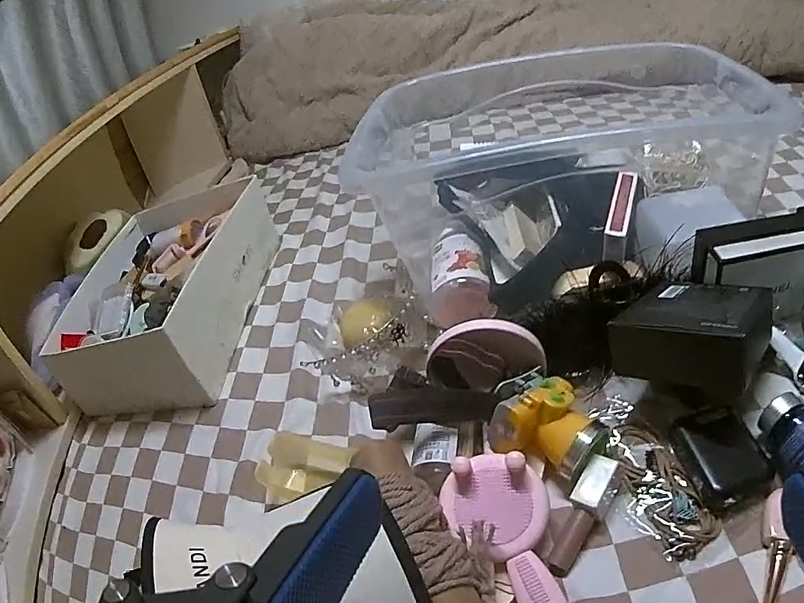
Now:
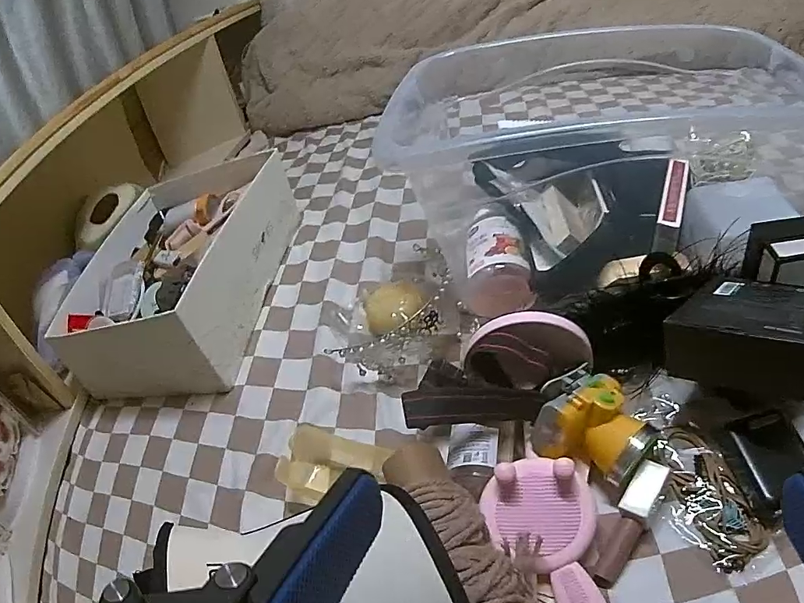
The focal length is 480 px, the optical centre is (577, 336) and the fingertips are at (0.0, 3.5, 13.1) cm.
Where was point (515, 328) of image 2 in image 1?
[471, 335]
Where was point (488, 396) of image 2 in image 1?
[447, 397]
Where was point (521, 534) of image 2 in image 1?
[476, 523]
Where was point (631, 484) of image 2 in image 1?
[581, 477]
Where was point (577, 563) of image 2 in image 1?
[531, 552]
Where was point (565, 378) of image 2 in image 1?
[518, 380]
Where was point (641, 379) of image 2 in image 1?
[595, 382]
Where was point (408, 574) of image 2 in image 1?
[372, 560]
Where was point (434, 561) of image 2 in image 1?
[393, 546]
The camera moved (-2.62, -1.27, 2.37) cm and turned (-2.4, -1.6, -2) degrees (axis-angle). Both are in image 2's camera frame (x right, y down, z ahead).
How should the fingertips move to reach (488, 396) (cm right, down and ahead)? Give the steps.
Same point in image 1: (447, 397)
Lens distortion: too large to triangulate
Estimated depth ≈ 30.8 cm
Right of the camera = (x - centre x) · depth / focal length = (488 - 577) · 30.8 / 480 = -5.7 cm
Down from the camera = (y - centre y) · depth / focal length = (396 - 336) · 30.8 / 480 = 3.9 cm
From the fingertips = (right, down, depth) - fingertips = (-5.7, 3.9, 30.8) - (0.0, 3.5, 13.1) = (-5.7, 0.4, 17.7) cm
Would closing now pinch that exact spot? no
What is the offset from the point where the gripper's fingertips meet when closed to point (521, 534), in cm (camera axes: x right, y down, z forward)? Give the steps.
Same point in image 1: (476, 523)
Lens distortion: small
With the camera's turn undone = (476, 523) rotated by (2.4, 1.6, 2) degrees = (485, 496)
Parallax in y = 496 - 534 = -38 px
Pixels from centre = 496 - 336 = 160 px
Depth = (focal length · move down - pixels from centre · move ahead) / parallax = (480 · (-1.27) - 160 · 2.37) / (-38) = (-609.6 - 379.2) / (-38) = -988.8 / (-38) = 26.0 cm
Right of the camera ≈ -3.3 cm
Down from the camera ≈ 11.5 cm
From the fingertips = (right, down, depth) - fingertips = (-3.3, 11.5, 26.0) - (0.0, 3.5, 13.1) = (-3.3, 8.0, 12.9) cm
Would closing now pinch that exact spot? no
